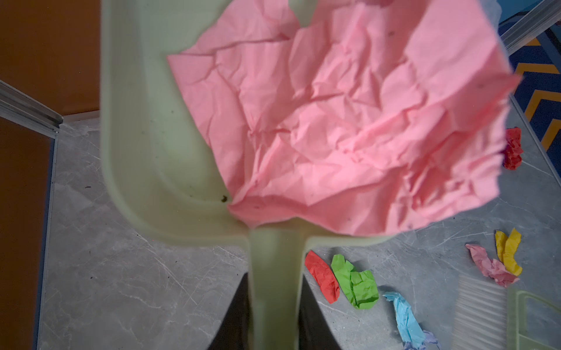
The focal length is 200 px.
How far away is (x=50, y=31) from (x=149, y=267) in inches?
16.10

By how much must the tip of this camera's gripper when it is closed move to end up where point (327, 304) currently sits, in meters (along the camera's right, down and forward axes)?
(0.105, 0.190, 0.285)

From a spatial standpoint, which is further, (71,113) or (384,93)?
(71,113)

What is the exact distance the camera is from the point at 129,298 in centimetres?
36.8

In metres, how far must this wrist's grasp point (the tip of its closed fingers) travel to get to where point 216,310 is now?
0.351

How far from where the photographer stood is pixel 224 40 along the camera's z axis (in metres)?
0.081

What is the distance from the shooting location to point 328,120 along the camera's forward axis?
0.069 meters

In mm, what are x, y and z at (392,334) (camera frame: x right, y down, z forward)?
(223, 286, 367)

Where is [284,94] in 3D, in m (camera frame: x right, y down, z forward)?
(0.004, -0.027, 0.073)

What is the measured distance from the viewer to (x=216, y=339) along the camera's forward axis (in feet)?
0.204

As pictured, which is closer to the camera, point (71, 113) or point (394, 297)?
point (394, 297)

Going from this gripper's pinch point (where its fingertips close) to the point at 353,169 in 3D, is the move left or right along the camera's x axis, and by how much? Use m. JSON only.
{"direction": "right", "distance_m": 0.030}

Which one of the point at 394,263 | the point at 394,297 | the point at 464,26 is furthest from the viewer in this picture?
the point at 394,263

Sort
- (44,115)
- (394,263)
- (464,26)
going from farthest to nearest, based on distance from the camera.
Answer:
(44,115) > (394,263) > (464,26)

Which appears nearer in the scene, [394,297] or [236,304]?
[236,304]

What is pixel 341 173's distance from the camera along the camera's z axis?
7.2cm

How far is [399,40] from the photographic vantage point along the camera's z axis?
2.51 inches

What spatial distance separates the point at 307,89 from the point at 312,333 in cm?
7.7

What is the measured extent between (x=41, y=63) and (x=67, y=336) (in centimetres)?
46.4

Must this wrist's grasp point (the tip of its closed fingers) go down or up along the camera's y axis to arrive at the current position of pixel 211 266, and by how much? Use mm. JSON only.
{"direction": "down", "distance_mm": 124}

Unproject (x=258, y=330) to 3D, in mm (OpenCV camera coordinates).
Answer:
(-6, 53, 70)

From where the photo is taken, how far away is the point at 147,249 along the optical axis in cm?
39.1

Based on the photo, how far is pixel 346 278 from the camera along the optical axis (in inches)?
14.88

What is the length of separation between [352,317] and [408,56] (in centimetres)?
44.2

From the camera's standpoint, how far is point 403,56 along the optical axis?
63 millimetres

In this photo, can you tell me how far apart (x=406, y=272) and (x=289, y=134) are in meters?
0.464

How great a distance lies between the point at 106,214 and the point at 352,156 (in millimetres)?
510
